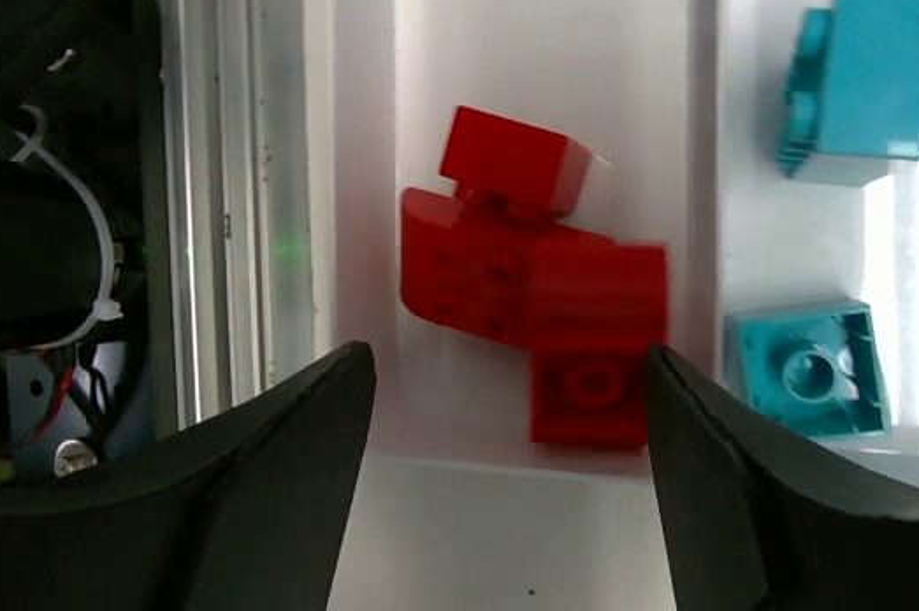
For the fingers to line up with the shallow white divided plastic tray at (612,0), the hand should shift 27 mm to the right.
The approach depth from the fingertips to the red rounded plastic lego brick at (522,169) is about 51 mm.
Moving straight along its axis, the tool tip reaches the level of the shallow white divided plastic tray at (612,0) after 105 mm.
